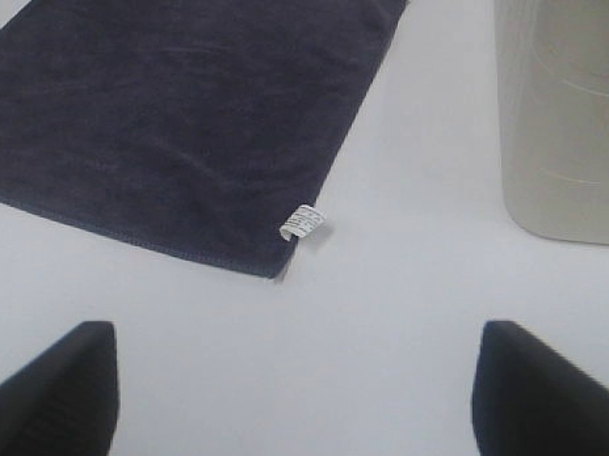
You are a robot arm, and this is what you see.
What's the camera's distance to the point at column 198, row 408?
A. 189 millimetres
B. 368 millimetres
B. 368 millimetres
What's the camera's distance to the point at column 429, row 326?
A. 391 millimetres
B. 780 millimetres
A. 391 millimetres
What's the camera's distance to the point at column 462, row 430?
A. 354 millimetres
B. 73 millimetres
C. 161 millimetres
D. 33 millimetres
A. 354 millimetres
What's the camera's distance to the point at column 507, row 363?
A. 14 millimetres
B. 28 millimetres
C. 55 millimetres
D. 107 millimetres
D. 107 millimetres
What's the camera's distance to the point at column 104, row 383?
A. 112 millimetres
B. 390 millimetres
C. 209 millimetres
A. 112 millimetres
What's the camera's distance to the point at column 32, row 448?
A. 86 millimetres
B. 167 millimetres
A. 86 millimetres
